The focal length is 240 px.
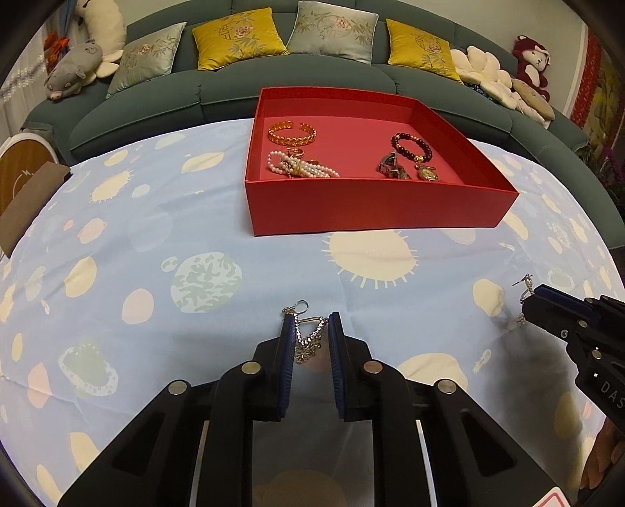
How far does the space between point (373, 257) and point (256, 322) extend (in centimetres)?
9.0

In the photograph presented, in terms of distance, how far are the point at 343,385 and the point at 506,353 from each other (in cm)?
14.0

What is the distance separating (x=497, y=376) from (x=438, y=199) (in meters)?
0.137

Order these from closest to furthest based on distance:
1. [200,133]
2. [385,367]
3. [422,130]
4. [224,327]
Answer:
[385,367]
[224,327]
[200,133]
[422,130]

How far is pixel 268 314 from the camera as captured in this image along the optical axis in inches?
5.48

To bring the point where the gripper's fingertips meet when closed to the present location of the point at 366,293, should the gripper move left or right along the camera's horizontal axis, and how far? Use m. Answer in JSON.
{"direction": "right", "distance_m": 0.034}

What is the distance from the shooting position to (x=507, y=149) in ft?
2.772

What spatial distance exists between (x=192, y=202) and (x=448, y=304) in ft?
0.731

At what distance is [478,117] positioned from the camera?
73.2 centimetres

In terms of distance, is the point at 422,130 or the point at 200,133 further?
the point at 422,130

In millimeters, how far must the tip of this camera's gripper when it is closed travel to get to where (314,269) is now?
42

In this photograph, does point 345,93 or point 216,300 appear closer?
point 216,300

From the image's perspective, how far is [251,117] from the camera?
719mm

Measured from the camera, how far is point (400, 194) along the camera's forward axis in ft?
0.509

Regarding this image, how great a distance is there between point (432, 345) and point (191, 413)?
13.3 cm

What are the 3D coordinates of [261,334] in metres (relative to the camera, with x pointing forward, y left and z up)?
(0.132, 0.030, -0.041)

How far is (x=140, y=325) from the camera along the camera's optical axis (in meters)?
0.126

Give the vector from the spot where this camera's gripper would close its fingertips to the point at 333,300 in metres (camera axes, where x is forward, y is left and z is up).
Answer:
(0.016, -0.012, 0.011)

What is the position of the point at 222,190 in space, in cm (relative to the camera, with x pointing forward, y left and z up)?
(20.2, 8.3, 6.5)

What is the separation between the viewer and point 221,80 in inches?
24.40

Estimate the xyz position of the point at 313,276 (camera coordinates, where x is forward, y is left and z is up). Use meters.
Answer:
(0.156, 0.000, -0.009)

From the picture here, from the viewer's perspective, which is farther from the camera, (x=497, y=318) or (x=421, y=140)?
(x=421, y=140)

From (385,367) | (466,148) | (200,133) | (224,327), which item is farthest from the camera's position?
(200,133)

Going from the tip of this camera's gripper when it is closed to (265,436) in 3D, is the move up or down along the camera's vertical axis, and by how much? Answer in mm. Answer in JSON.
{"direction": "down", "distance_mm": 54}

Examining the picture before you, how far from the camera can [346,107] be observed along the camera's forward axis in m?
0.305

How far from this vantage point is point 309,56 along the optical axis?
2.512 feet

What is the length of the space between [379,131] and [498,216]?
200mm
